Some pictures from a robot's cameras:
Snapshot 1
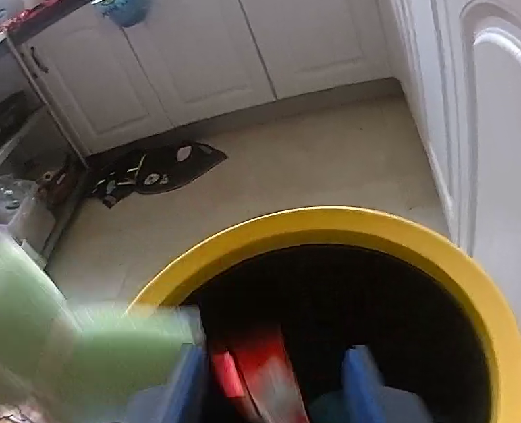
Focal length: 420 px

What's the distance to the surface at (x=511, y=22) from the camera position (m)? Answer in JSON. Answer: {"answer_m": 0.233}
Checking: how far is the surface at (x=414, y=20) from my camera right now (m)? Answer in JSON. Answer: {"answer_m": 0.683}
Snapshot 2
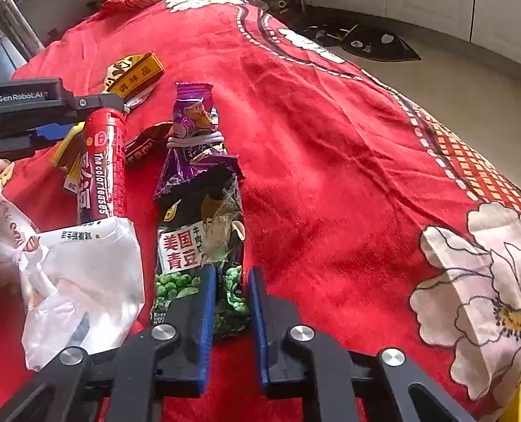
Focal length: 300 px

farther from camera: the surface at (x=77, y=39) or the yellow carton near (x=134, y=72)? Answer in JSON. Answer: {"answer": "surface at (x=77, y=39)"}
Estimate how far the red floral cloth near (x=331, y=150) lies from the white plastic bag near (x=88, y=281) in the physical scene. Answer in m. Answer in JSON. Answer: {"answer_m": 0.135}
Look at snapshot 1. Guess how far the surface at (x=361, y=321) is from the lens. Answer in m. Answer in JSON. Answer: {"answer_m": 0.328}
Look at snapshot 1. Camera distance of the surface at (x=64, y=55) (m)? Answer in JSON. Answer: {"answer_m": 1.347}
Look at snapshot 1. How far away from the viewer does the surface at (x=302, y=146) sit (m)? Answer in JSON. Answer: {"answer_m": 1.341}
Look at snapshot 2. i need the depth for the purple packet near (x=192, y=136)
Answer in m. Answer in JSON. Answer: {"answer_m": 0.158}
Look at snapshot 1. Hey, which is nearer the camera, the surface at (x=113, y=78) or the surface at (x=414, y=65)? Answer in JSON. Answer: {"answer": "surface at (x=414, y=65)"}
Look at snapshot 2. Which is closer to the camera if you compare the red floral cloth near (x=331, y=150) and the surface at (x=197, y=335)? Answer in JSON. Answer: {"answer": "surface at (x=197, y=335)"}
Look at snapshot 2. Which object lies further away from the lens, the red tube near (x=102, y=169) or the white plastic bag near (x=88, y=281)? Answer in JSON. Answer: {"answer": "red tube"}
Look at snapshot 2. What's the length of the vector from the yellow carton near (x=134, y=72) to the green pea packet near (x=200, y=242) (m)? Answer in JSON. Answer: {"answer_m": 0.163}
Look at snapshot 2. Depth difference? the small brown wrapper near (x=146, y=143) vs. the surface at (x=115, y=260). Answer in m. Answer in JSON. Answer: {"answer_m": 0.058}
